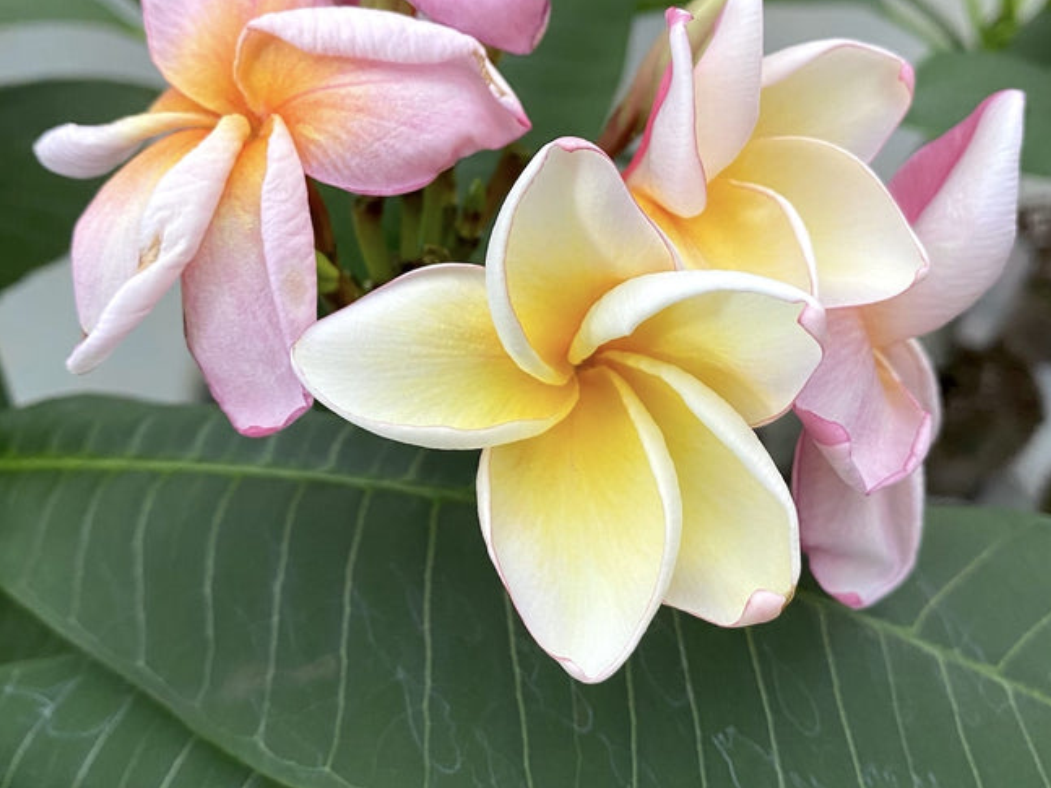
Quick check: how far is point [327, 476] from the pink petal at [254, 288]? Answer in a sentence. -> The actual distance between point [327, 476] and the pink petal at [254, 288] is close to 9.1 cm.
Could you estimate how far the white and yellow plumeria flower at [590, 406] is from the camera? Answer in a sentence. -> The distance from the camera to the white and yellow plumeria flower at [590, 406] is 27.5 cm.
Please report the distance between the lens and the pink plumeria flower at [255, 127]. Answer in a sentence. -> From the lens, the pink plumeria flower at [255, 127] is about 29.1 cm away.
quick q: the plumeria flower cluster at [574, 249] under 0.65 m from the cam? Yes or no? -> Yes
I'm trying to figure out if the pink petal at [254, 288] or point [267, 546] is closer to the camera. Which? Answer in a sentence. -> Of the two, the pink petal at [254, 288] and point [267, 546], the one nearest the camera is the pink petal at [254, 288].
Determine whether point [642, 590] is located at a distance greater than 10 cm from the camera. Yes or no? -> Yes
